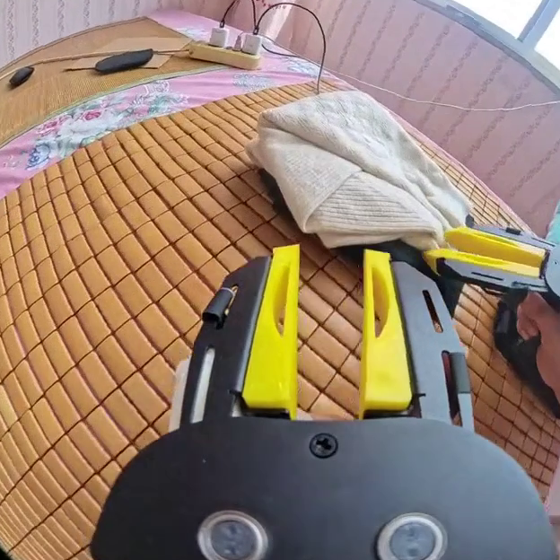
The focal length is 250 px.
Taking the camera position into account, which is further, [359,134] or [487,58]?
[487,58]

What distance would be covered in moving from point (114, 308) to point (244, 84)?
47.2cm

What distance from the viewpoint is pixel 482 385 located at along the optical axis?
0.734ft

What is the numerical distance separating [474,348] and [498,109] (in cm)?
95.3

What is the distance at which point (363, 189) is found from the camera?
23.3 centimetres

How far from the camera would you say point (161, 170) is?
11.23 inches

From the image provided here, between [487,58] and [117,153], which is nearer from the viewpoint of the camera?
[117,153]

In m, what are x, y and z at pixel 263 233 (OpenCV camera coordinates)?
(-0.018, -0.049, 0.270)

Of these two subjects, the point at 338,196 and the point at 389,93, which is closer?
the point at 338,196

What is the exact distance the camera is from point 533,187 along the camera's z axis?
24.18 inches

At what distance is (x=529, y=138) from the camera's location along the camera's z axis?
52.1 centimetres

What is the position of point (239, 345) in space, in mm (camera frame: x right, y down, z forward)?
(-13, 21, 80)

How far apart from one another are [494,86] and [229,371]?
3.716ft

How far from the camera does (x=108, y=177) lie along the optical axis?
0.27 m

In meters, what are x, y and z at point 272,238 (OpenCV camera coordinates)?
(-0.009, -0.044, 0.268)

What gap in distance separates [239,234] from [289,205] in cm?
6.3

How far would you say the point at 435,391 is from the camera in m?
0.06

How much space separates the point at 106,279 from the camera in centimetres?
21.8

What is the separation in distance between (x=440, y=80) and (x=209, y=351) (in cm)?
115.0

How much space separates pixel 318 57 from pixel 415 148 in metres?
1.06

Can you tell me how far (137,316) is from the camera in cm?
21.1

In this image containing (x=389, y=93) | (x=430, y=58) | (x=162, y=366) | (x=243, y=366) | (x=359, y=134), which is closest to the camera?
(x=243, y=366)

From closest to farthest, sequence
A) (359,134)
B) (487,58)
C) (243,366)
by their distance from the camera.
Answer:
(243,366) < (359,134) < (487,58)
